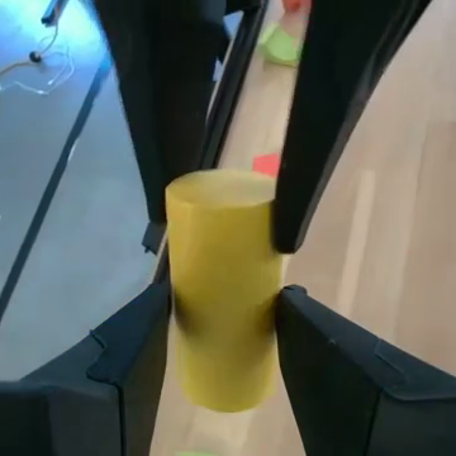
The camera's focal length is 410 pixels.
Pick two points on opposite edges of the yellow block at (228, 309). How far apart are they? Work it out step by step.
True size ≈ 6.8 cm
Endpoints: (219, 170), (235, 411)
Apparent size = √((235 − 219)² + (411 − 170)²) = 242 px
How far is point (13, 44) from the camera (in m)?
2.590
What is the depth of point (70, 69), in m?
2.201
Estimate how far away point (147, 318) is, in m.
0.082
